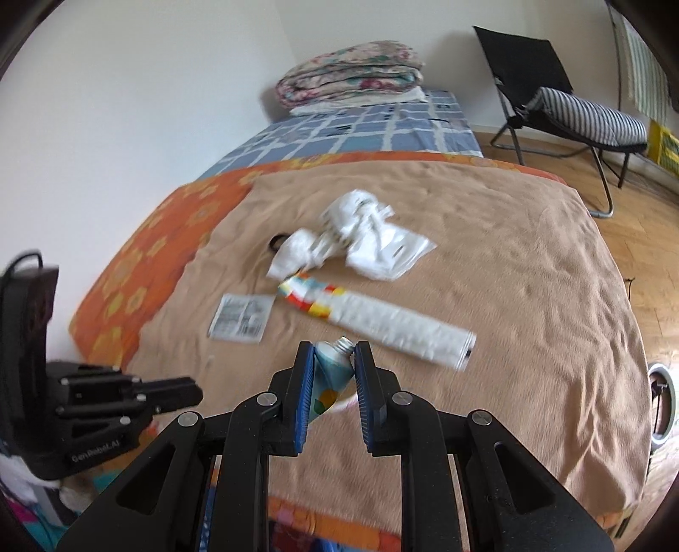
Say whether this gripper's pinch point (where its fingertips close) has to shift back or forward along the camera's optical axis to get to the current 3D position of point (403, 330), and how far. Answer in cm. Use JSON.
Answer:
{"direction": "forward", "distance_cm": 9.0}

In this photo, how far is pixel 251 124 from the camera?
3.640ft

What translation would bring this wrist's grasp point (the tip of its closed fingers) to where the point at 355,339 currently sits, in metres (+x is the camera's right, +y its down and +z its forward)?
(0.018, 0.017, 0.108)

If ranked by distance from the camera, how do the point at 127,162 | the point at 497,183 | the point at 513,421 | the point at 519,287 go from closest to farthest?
the point at 513,421
the point at 519,287
the point at 497,183
the point at 127,162

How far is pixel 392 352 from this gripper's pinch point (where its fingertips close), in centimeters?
10.6

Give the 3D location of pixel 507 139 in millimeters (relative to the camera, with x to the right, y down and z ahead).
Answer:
(1068, -877, 1165)

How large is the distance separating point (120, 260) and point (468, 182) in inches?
33.70

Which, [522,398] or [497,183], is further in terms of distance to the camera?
[497,183]

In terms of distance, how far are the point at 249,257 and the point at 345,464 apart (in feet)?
0.939

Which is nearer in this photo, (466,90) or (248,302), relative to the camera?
(248,302)

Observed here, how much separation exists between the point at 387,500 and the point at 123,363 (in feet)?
1.328

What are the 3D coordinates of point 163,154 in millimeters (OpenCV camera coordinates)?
(-622, -463, 719)

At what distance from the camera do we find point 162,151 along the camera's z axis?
0.711 metres

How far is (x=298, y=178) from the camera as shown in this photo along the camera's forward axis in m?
0.473

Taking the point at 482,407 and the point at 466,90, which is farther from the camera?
the point at 466,90

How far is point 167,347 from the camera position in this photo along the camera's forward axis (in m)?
0.278

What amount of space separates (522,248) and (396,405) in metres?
0.292

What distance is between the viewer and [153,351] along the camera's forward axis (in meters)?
0.281

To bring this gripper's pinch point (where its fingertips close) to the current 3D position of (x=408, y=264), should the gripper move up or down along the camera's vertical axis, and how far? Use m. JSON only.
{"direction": "up", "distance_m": 0.054}

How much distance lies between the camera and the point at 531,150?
3.457ft

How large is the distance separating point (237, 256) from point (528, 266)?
0.383m

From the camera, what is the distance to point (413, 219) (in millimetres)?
326

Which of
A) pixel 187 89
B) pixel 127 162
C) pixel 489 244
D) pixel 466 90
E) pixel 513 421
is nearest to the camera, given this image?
pixel 513 421

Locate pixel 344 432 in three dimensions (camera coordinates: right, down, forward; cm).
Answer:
(0.8, 12.0, 18.4)

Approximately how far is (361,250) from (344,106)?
1.147 meters

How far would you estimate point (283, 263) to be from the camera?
290mm

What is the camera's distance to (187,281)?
0.361 meters
